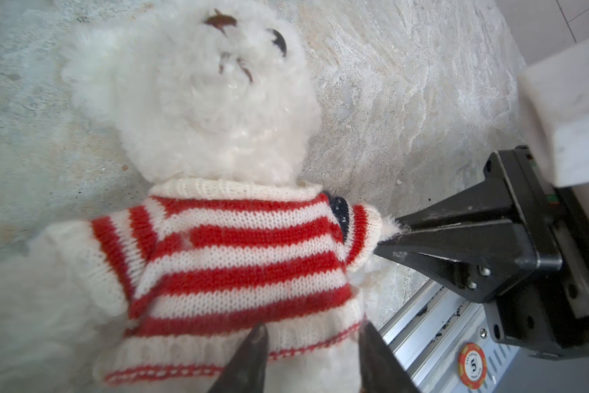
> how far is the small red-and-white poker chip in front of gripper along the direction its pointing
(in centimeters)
About 8.0 centimetres
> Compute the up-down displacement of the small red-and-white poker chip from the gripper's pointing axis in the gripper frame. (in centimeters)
Down: 16.2 centimetres
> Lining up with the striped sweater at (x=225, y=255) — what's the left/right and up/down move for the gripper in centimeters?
Left: 3.6 centimetres and up: 2.5 centimetres
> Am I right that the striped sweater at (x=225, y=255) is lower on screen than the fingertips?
No
